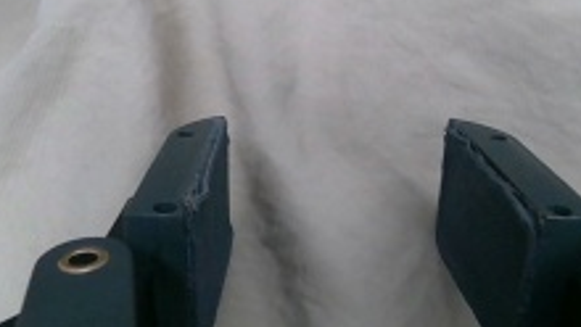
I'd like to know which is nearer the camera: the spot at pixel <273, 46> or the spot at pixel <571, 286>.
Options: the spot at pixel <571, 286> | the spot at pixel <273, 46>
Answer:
the spot at pixel <571, 286>
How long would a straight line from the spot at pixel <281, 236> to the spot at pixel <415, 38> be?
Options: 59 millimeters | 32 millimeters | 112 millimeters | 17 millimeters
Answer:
59 millimeters
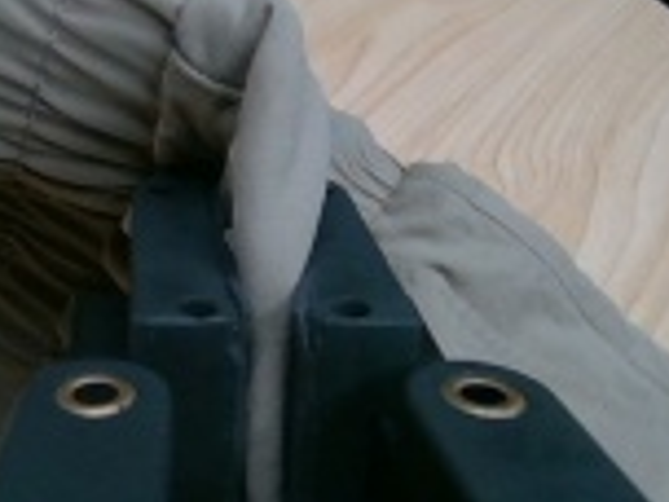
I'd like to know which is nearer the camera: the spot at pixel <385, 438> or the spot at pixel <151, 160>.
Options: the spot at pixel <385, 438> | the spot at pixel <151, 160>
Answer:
the spot at pixel <385, 438>
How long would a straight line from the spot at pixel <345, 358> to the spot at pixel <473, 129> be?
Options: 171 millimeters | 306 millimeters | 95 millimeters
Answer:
306 millimeters
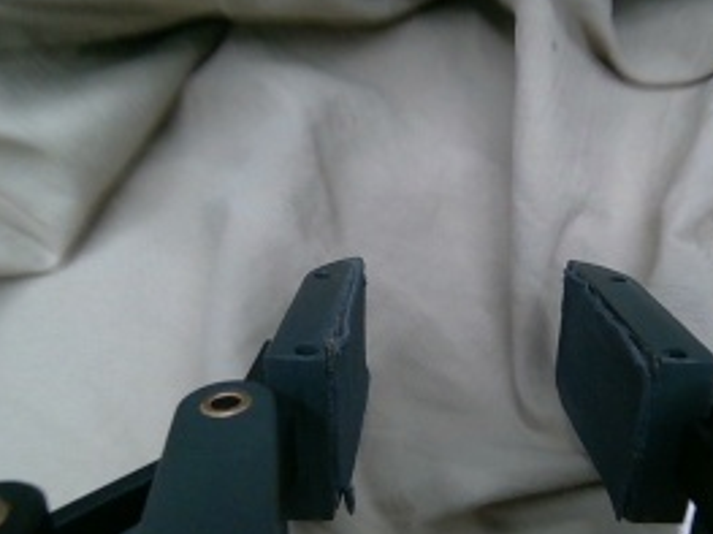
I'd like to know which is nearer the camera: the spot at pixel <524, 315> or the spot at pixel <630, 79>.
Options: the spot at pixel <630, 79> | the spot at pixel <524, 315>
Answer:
the spot at pixel <524, 315>
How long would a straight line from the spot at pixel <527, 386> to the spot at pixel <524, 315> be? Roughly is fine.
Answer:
13 millimeters
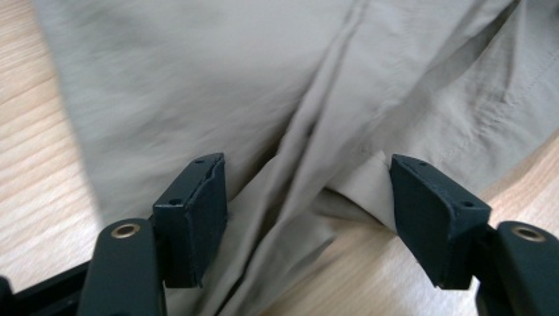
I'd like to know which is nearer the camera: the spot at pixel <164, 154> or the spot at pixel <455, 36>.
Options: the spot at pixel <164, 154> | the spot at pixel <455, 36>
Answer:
the spot at pixel <164, 154>
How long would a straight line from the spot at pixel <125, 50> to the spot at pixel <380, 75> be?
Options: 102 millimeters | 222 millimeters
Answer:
102 millimeters
